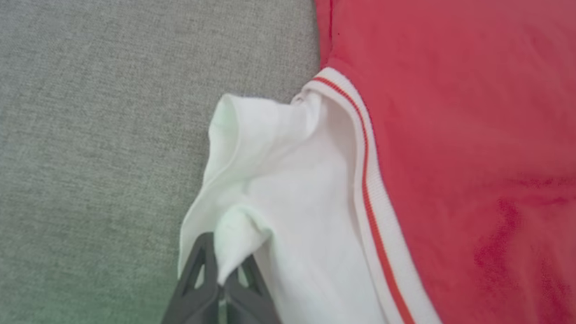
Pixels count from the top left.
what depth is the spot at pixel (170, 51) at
14.8 cm
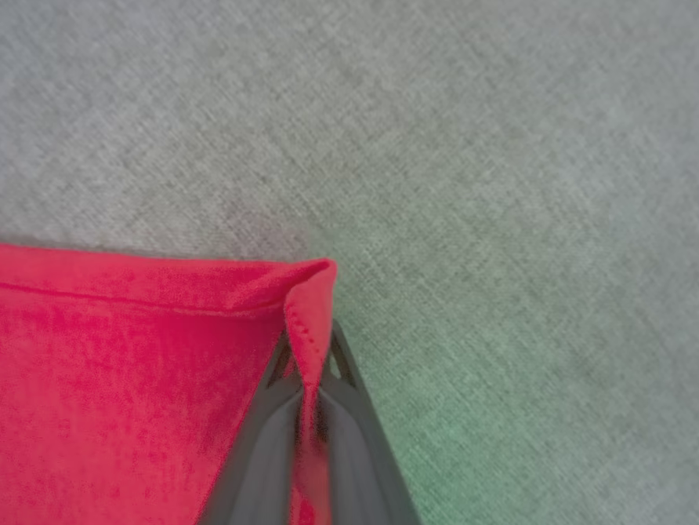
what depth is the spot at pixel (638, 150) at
11.7 cm
